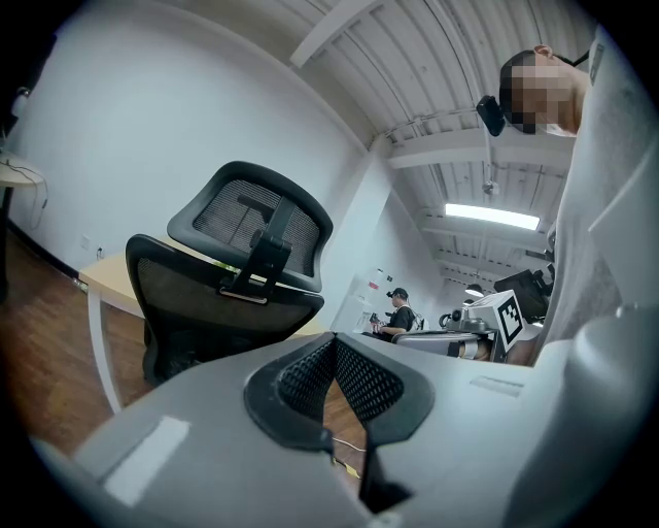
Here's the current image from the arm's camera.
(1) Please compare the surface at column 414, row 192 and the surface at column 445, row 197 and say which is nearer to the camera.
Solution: The surface at column 445, row 197
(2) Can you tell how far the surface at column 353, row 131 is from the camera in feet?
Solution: Roughly 5.0 feet
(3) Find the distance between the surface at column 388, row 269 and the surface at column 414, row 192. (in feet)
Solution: Roughly 5.0 feet
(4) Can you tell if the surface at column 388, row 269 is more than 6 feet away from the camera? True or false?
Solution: True
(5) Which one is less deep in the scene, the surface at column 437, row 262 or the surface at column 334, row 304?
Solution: The surface at column 334, row 304
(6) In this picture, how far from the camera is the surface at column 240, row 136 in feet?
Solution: Roughly 3.2 feet
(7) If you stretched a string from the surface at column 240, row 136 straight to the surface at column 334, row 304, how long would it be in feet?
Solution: Roughly 6.3 feet
